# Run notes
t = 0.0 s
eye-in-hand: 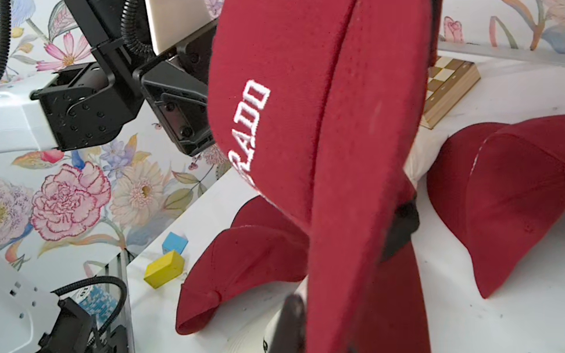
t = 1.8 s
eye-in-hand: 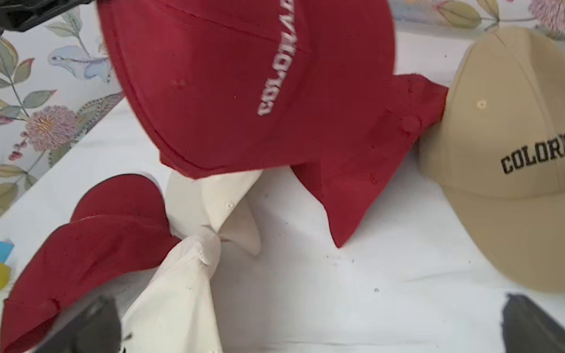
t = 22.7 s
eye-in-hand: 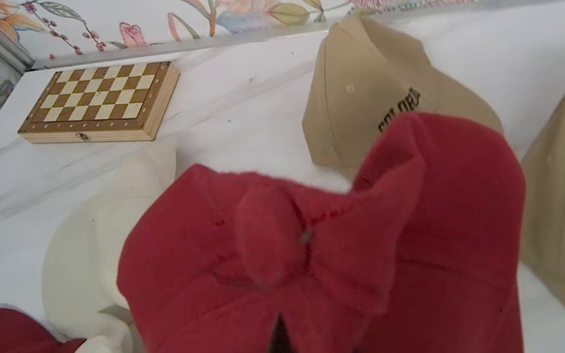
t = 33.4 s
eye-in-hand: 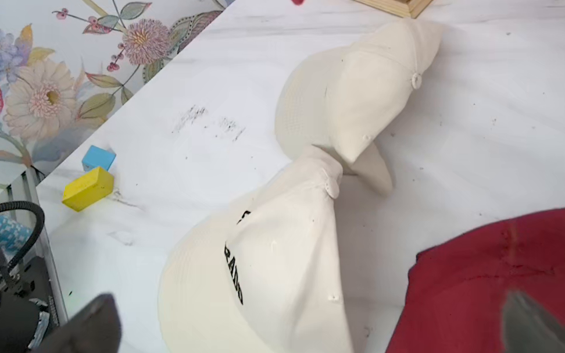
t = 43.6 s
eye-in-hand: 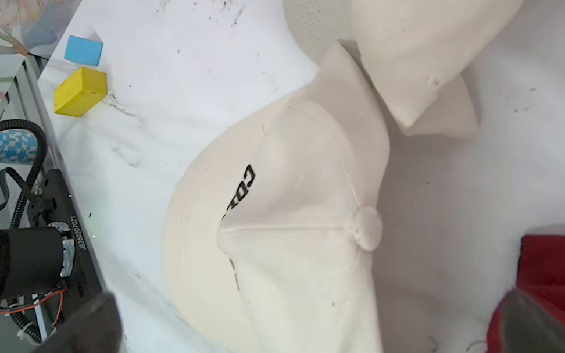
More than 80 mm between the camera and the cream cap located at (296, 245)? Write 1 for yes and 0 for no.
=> 1
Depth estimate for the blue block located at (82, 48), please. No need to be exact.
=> 479 mm
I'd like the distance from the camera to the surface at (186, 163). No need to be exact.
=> 373 mm
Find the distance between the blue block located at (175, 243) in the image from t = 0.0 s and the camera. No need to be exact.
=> 776 mm
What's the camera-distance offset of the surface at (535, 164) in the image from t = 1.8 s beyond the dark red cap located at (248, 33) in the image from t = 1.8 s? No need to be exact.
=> 157 mm
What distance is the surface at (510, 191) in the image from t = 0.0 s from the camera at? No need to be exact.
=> 341 mm
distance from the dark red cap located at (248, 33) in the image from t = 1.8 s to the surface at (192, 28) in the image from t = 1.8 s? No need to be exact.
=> 24 mm
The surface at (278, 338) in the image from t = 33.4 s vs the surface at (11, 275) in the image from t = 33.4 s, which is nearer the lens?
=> the surface at (278, 338) in the image from t = 33.4 s
